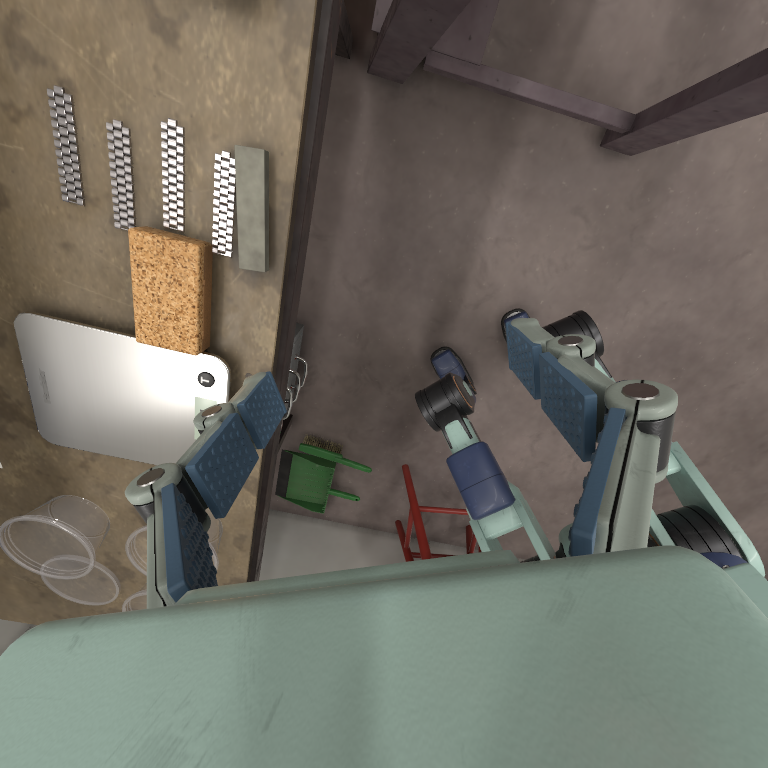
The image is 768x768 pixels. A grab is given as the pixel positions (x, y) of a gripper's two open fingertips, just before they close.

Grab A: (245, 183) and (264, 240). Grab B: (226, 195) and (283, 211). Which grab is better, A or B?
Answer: B

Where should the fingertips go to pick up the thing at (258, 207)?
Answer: [[229, 208], [281, 216]]

